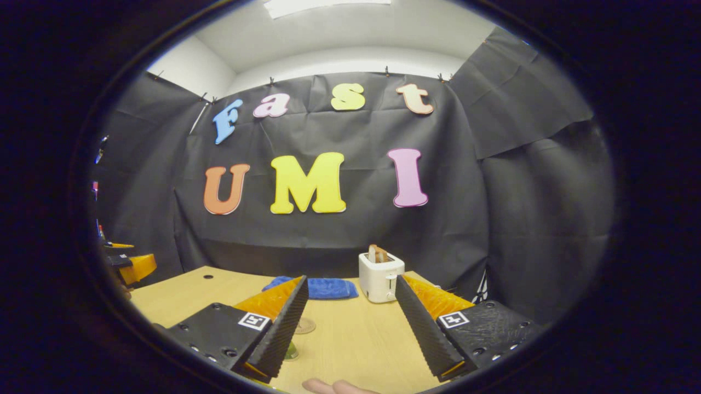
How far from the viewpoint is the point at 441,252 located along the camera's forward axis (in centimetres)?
72.4

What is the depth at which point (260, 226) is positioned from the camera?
0.752 m

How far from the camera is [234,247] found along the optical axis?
0.726m

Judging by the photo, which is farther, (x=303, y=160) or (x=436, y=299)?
(x=303, y=160)

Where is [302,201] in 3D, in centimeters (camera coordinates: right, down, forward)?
(-22.5, -0.4, 77.9)

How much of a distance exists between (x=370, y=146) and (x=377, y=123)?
0.574ft

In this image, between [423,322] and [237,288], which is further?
[237,288]

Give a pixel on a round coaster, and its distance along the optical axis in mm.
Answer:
[304,326], 346 mm

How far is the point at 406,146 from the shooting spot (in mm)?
786

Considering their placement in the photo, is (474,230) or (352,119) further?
(352,119)

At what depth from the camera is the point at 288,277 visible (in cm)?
67.2

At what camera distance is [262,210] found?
76.9 centimetres

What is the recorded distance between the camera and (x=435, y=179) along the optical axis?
0.756 metres

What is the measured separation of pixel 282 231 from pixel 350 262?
34.9 cm

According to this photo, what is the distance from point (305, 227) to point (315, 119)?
66.0 cm

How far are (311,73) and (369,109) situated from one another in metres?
0.660

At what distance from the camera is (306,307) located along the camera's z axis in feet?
1.539

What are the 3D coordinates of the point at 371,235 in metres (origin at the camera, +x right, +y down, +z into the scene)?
(0.085, 0.165, 0.737)
